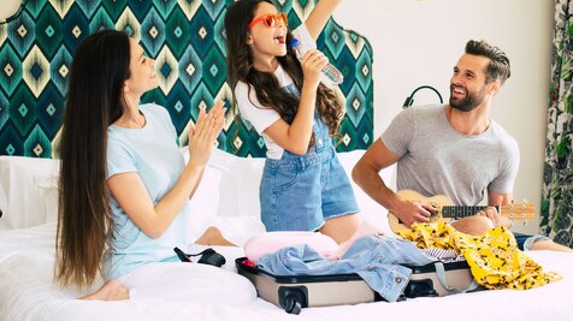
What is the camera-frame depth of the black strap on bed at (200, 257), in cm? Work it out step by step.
Edges: (174, 251), (225, 259)
Actual span parallel to the image plane ≈ 14.2 cm
Apparent span = √((225 − 174)² + (259 − 251)²) = 52 px
Focal length ≈ 830 px
Distance = focal length × actual span ÷ apparent span = 830 × 14.2 ÷ 52 = 226.7 cm
